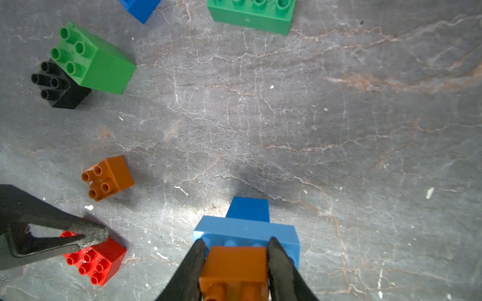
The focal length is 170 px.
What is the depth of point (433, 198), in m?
0.130
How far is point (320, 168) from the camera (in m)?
0.142
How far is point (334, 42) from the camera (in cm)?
13.0
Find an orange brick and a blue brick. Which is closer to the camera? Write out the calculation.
Orange brick: at (233, 278), depth ≈ 7.6 cm
Blue brick: at (251, 209), depth ≈ 13.7 cm
Depths: 7.6 < 13.7
Closer: orange brick
